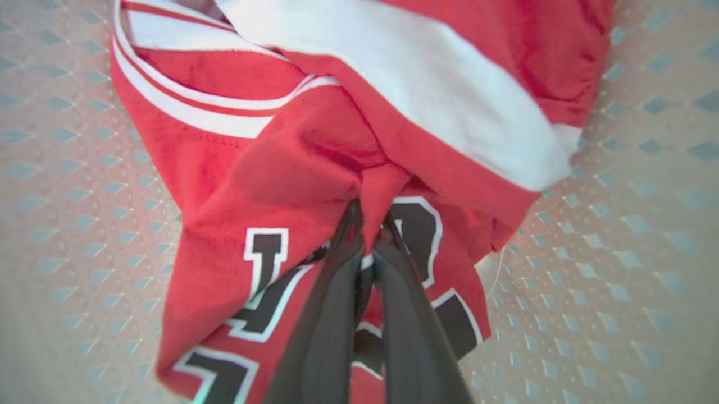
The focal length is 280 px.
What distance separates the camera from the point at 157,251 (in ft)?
0.429

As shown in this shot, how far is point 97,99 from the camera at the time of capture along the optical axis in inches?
4.29

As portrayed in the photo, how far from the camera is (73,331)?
9.7cm

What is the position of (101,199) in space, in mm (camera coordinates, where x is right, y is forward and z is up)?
(-108, 110, -3)

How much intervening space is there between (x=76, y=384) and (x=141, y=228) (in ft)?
0.209

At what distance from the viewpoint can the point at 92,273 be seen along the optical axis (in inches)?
4.14

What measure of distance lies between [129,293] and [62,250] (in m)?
0.032

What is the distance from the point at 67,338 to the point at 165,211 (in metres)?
0.062

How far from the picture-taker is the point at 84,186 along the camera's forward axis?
0.104 meters

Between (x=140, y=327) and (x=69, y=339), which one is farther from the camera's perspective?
(x=140, y=327)

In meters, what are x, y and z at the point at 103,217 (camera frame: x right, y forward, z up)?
(-0.108, 0.110, -0.011)

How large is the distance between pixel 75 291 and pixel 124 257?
0.069 ft

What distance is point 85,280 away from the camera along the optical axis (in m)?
0.102

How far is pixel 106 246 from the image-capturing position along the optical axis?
0.111 meters

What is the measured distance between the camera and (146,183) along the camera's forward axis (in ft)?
0.423

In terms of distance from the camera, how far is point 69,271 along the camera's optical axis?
98 mm

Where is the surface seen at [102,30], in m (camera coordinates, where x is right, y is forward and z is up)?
(-0.108, 0.108, 0.068)

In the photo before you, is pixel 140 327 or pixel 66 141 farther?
pixel 140 327

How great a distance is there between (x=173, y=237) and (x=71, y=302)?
0.048 meters

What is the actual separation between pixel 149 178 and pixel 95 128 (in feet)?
0.099

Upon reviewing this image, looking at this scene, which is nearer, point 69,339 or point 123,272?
point 69,339
